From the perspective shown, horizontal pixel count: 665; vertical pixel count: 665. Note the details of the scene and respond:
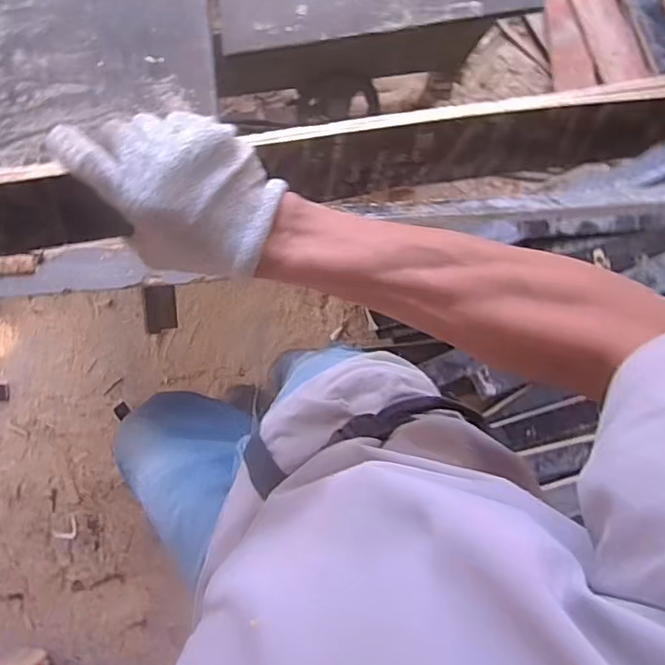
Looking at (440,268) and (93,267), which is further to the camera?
(93,267)

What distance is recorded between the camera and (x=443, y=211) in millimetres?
710

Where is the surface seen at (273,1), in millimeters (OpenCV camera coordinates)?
(-78, -433, 698)

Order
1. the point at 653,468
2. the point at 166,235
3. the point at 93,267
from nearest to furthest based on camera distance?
the point at 653,468 < the point at 166,235 < the point at 93,267

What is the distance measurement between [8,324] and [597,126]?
1597 millimetres

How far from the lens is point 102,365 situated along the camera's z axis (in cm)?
159.6

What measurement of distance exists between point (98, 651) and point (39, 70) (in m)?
1.661

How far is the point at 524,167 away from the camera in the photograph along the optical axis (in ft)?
1.623

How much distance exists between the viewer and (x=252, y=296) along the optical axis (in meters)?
1.543

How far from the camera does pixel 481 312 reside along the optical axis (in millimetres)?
360

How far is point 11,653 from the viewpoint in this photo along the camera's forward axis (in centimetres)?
166.3

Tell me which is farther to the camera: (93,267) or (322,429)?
(93,267)

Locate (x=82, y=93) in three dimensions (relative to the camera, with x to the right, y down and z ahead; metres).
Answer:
(-0.347, -0.333, 0.709)

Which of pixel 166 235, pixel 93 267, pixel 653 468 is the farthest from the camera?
pixel 93 267

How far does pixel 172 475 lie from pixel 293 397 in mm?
293

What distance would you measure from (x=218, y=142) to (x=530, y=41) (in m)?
1.350

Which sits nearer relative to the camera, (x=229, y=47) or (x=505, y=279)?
(x=505, y=279)

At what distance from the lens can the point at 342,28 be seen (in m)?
0.712

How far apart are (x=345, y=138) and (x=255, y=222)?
101 millimetres

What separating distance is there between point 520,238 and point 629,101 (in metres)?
0.979

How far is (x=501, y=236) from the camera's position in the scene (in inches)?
54.08

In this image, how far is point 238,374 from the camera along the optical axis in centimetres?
158.1

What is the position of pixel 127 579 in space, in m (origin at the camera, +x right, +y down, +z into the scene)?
(-0.613, 0.714, 1.672)
